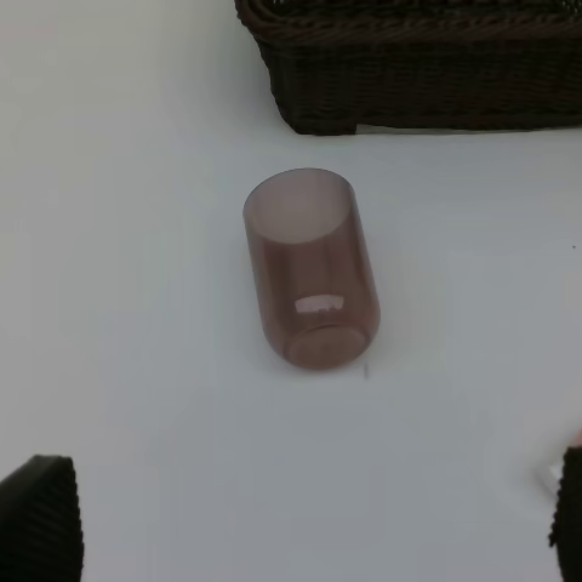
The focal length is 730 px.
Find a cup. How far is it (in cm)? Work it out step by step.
Position in the image: (312, 274)
Edges: (288, 171), (333, 369)
Size in the image = √((333 − 288)² + (369 − 171)²) = 203 px
Real size ≈ 11.9 cm
Distance = focal length × real size ÷ size in the image = 730 × 11.9 ÷ 203 = 42.8 cm
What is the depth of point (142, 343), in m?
0.436
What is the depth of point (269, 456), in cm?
39.7
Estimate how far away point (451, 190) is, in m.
0.515
